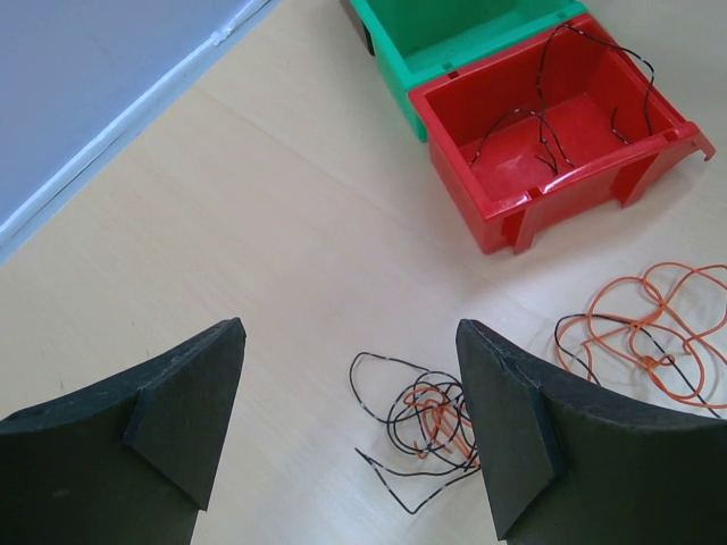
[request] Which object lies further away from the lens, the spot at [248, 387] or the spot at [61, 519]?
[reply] spot at [248, 387]
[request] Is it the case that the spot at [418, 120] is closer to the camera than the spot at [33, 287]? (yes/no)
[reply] yes
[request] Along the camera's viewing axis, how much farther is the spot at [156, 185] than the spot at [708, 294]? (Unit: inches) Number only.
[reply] 5.1
